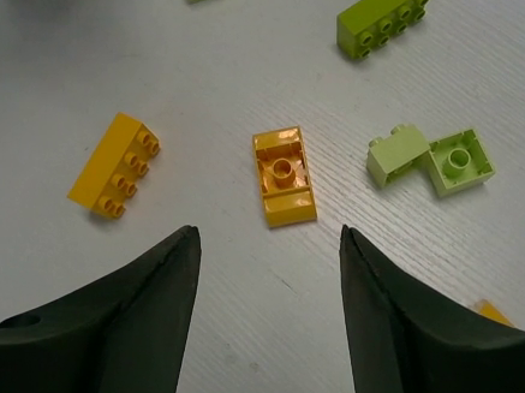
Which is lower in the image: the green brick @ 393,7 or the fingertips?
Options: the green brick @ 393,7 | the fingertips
the fingertips
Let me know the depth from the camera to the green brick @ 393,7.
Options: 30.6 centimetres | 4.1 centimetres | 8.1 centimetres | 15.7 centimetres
30.6 centimetres
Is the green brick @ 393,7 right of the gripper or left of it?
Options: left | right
right
